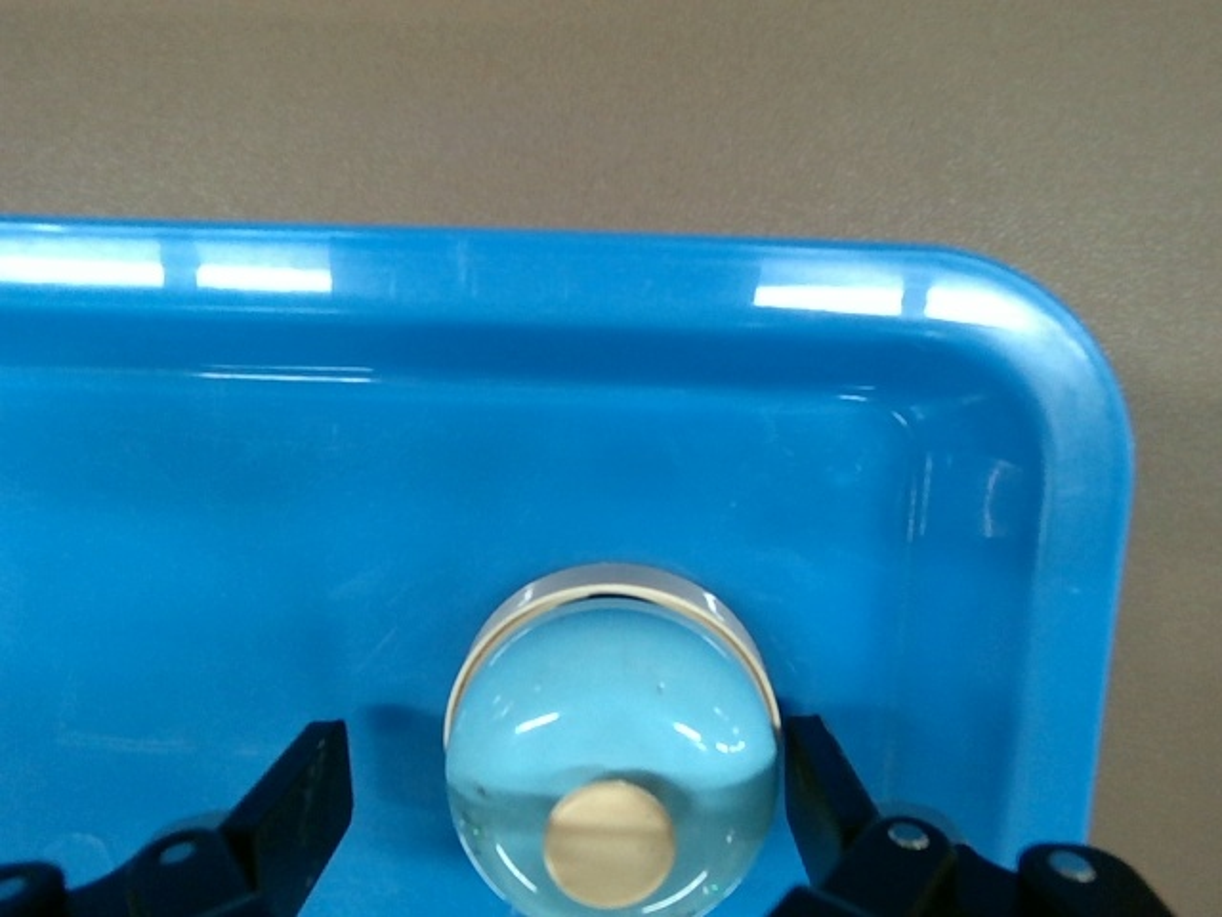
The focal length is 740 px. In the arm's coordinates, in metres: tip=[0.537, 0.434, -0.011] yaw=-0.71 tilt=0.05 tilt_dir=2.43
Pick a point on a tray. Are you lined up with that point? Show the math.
Tray: at (294, 449)
Going straight down, the gripper lands at: (567, 730)
Error right in the image: about -0.050 m
Error up in the image: about 0.065 m
Image right, in the arm's axes = (cos(yaw), sin(yaw)) = (cos(-0.71), sin(-0.71)) = (0.758, -0.652)
Image up, in the arm's axes = (-sin(yaw), cos(yaw)) = (0.652, 0.758)
Move = error right * image right + error up * image up = -0.050 * (0.758, -0.652) + 0.065 * (0.652, 0.758) = (0.004, 0.082) m
New position = tip + move = (0.537, 0.434) + (0.004, 0.082) = (0.541, 0.516) m
Distance to move = sqrt(0.004^2 + 0.082^2) = 0.082 m
Lined up (within 0.02 m)? 0.082 >= 0.02, so no
